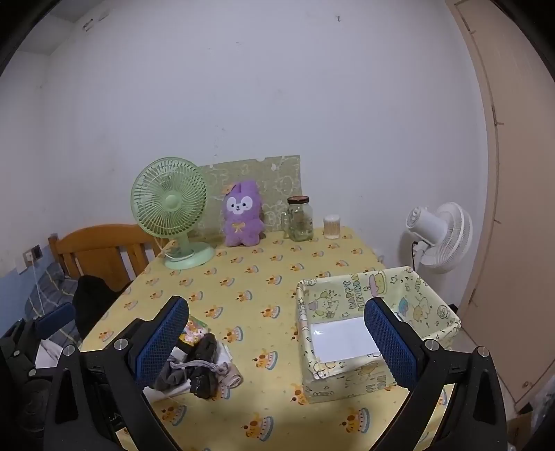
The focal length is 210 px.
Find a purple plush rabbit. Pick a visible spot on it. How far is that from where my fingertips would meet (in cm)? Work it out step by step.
Where the fingertips would meet: pixel (277, 296), depth ~ 12.9 cm
Purple plush rabbit: pixel (243, 226), depth ~ 69.4 cm
Ahead = object depth - fingertip depth = 69.4 - 12.9 = 56.5 cm
Right of the fingertips ~ -10.6 cm
Down from the fingertips ~ -7.4 cm
Straight-line distance = sqrt(ahead**2 + right**2 + down**2) = sqrt(56.5**2 + (-10.6)**2 + (-7.4)**2) = 58.0 cm
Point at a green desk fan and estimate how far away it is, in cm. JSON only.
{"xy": [168, 193], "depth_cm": 48.1}
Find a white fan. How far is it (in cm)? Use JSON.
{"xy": [444, 232], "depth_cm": 61.2}
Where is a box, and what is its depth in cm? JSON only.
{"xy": [342, 362], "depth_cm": 17.0}
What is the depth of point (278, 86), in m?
0.628
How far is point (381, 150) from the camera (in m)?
0.711
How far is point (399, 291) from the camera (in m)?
0.316
